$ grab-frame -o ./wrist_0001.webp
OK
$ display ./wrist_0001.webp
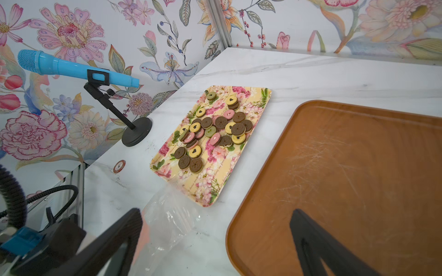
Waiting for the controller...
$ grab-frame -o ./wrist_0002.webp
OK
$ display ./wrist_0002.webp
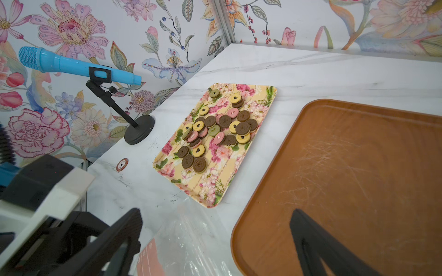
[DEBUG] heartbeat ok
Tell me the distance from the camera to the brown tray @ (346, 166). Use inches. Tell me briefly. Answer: Maybe 9 inches.
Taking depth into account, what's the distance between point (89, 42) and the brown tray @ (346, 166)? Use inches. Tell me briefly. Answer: Somewhere around 27 inches.
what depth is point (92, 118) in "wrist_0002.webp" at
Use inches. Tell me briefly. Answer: About 21 inches.
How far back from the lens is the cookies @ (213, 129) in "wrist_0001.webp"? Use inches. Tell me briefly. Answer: Maybe 15 inches.
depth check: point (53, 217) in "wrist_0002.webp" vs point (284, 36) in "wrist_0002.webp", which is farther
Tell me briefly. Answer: Point (284, 36) in "wrist_0002.webp", by depth.
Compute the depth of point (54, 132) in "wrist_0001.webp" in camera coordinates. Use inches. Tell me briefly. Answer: 19 inches or so.
